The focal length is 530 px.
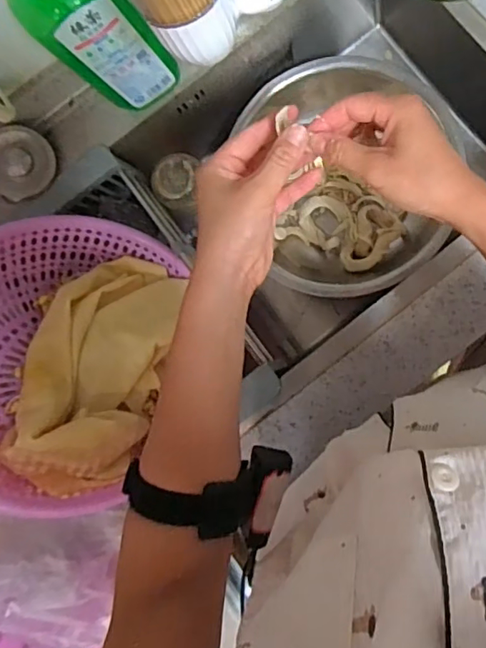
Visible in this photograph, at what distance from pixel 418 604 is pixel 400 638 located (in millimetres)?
16

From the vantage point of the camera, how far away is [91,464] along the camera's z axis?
58.1 cm

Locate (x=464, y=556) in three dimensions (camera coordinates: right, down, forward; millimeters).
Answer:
(111, 110, 262)

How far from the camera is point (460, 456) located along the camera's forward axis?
0.30 m

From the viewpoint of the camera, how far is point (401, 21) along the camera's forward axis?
702 mm

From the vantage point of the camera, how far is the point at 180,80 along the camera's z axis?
2.071 ft

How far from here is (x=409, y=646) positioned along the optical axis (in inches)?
9.84

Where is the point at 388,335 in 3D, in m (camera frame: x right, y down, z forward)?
(0.166, 0.008, 0.576)

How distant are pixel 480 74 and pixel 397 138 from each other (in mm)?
433

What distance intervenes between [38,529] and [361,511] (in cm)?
37.9

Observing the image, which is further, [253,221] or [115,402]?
[115,402]

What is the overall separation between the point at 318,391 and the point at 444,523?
0.32 meters

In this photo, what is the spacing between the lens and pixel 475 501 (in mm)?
279

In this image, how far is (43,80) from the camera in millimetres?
647

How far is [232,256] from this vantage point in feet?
1.25

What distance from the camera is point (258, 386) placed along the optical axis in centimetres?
61.8

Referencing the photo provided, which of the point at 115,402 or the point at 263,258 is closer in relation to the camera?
the point at 263,258

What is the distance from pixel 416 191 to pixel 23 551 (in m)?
0.51

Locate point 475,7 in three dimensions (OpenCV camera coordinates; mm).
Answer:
(272, -372, 535)

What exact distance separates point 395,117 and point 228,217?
0.455ft
